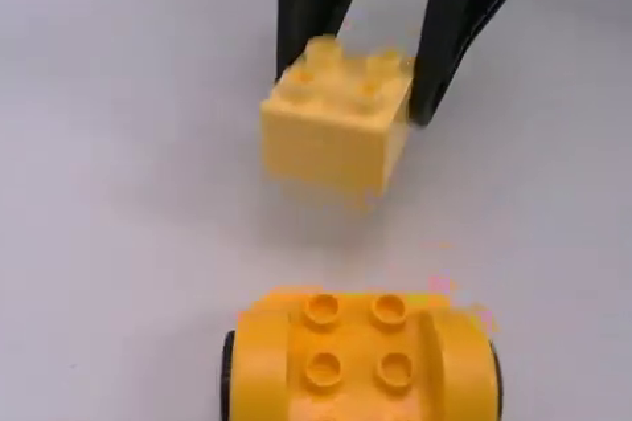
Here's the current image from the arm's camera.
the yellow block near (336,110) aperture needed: 3.6 centimetres
